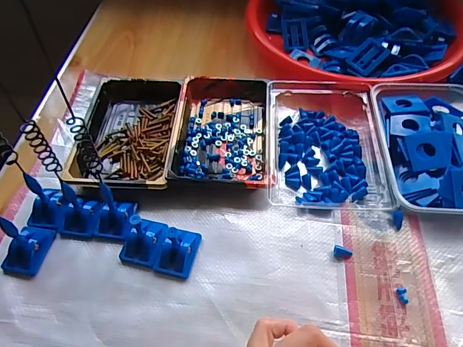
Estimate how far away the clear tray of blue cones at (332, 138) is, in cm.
40.2
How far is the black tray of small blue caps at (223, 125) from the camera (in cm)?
42.0
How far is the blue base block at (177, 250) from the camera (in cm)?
33.7
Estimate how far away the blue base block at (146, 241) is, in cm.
34.2
